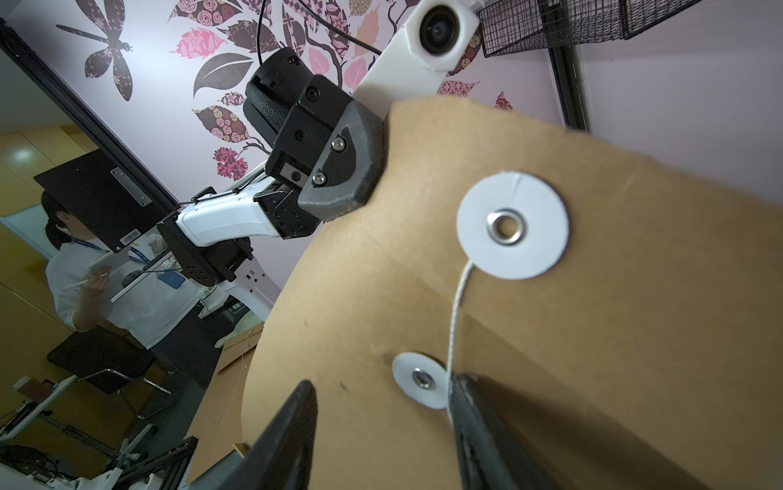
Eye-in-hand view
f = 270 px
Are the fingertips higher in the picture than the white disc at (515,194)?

No

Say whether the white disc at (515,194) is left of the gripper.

No

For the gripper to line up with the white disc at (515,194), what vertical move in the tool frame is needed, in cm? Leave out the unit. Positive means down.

-6.6

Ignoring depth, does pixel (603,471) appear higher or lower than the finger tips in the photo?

Lower

